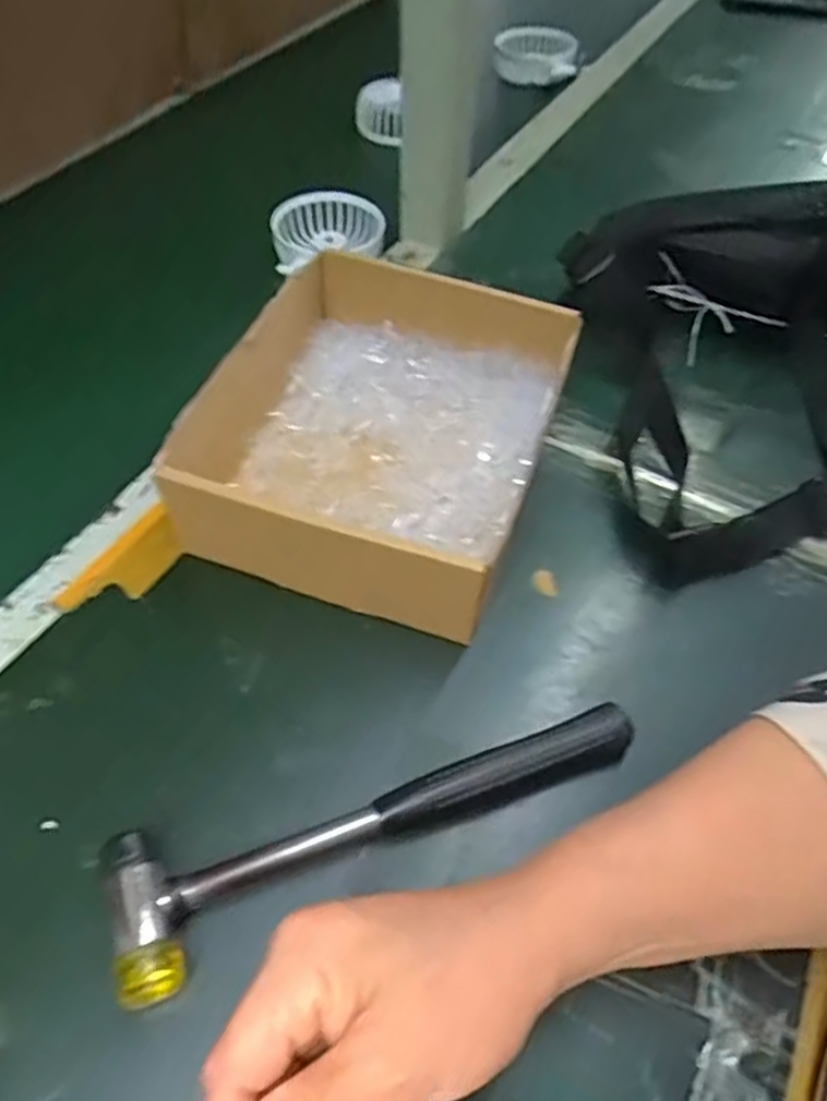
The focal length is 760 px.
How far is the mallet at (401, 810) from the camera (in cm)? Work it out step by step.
Endpoints: (114, 984), (621, 710)
Actual size ≈ 25.0 cm
Apparent size = √((621 - 114)² + (984 - 710)²) = 576 px
Distance = focal length · actual size / apparent size = 760 · 25.0 / 576 = 33.0 cm
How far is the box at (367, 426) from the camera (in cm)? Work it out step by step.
Endpoints: (180, 413), (513, 528)
Actual size ≈ 20.3 cm
Apparent size = √((513 - 180)² + (528 - 413)²) = 352 px
Distance = focal length · actual size / apparent size = 760 · 20.3 / 352 = 43.8 cm
